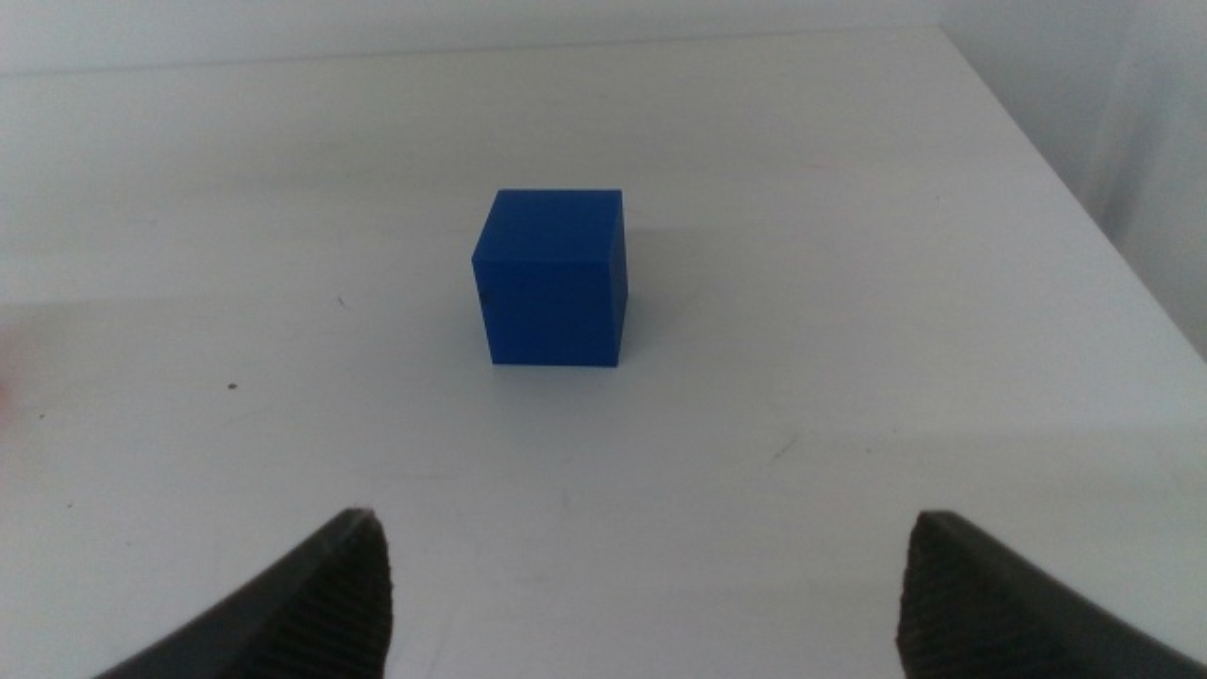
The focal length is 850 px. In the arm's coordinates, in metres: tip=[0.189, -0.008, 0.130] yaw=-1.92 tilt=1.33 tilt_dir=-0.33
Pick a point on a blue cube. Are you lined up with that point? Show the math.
Blue cube: pixel (549, 278)
Where the gripper would land if lowered vertically: below the picture
Offset right in the picture ≈ -0.031 m
Offset up in the picture ≈ 0.191 m
Picture right, in the arm's axes = (cos(yaw), sin(yaw)) = (cos(-1.92), sin(-1.92)) = (-0.342, -0.940)
Picture up, in the arm's axes = (-sin(yaw), cos(yaw)) = (0.940, -0.342)
Move = offset right × picture right + offset up × picture up = -0.031 × (-0.342, -0.940) + 0.191 × (0.940, -0.342) = (0.190, -0.036) m
Goal = tip + move = (0.189, -0.008) + (0.190, -0.036) = (0.379, -0.044) m
Length of the move = √(0.190² + (-0.036)²) = 0.193 m
Lined up (within 0.02 m)? 0.193 ≥ 0.02, so no
